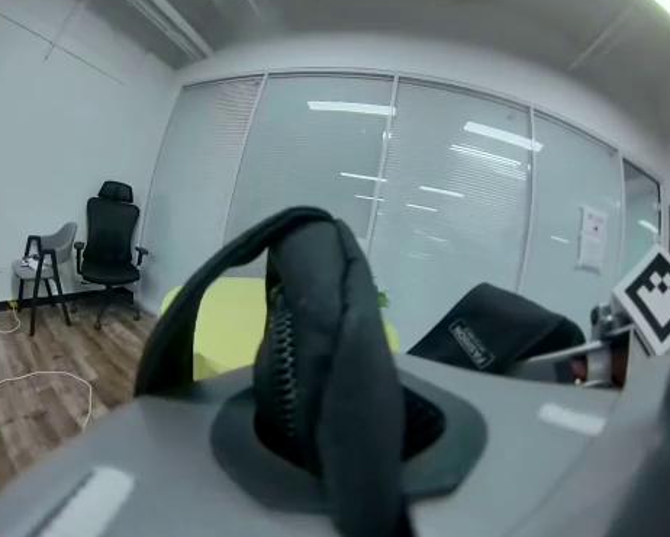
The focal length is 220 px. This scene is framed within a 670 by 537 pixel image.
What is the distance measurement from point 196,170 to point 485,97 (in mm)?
2472

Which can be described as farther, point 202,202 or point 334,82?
point 202,202

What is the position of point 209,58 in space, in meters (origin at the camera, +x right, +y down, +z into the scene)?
(-1.355, -2.182, 1.496)

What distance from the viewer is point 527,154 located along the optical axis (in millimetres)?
1162

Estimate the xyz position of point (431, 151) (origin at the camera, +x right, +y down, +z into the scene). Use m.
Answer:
(0.668, -0.786, 1.292)

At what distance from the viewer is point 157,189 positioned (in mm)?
1719

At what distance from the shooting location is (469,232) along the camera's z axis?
1306 mm

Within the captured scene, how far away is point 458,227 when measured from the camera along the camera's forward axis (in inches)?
51.76

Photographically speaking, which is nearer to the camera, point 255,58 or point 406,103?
point 406,103

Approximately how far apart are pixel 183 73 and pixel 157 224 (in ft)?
5.75

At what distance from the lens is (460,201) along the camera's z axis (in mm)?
1295

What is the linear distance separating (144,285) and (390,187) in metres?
2.51

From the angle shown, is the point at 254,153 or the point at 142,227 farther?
the point at 142,227

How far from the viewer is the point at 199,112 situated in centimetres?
157.2

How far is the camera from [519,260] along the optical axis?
1.26 m

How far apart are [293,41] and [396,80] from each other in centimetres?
106.9

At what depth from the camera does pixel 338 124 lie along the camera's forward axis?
4.516 ft

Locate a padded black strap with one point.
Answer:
[335,405]
